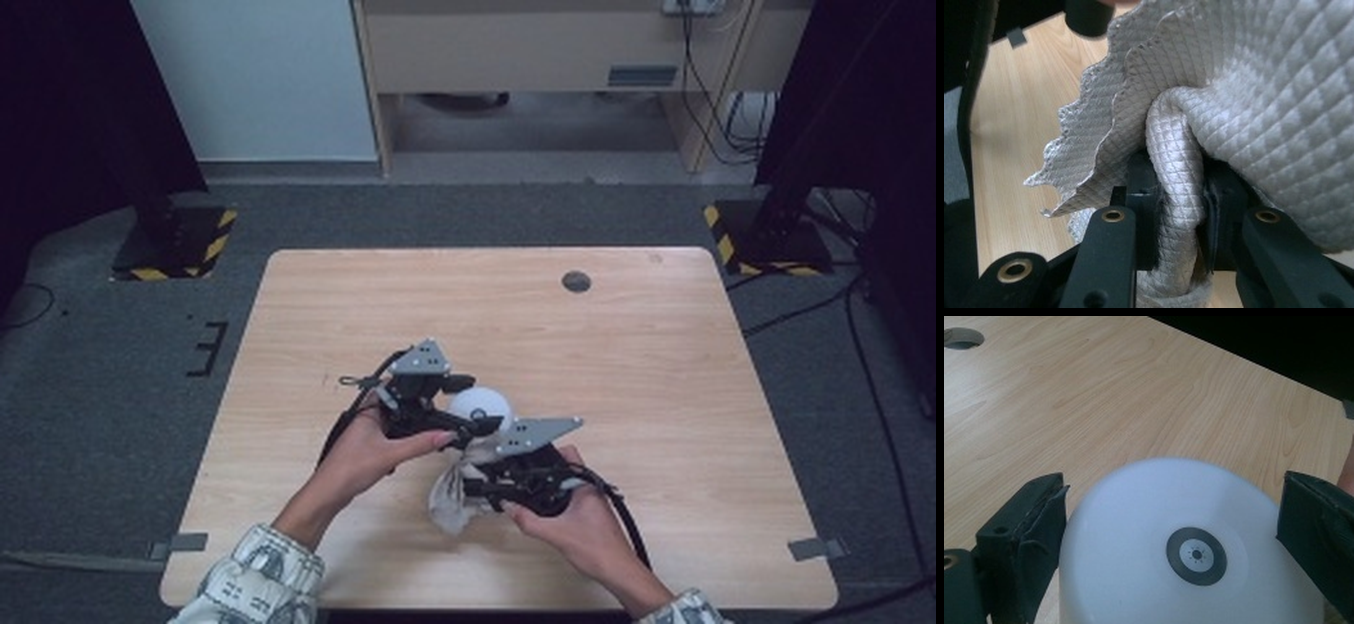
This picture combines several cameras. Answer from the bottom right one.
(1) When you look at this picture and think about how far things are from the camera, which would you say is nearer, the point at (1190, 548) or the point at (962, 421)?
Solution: point at (1190, 548)
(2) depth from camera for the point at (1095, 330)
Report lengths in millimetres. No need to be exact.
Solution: 425
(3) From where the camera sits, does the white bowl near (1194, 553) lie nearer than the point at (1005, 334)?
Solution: Yes.
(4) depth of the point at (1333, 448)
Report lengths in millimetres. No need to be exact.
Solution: 361
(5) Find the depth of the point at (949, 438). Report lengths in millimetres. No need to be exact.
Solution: 249
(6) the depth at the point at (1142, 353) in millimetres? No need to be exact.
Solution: 409
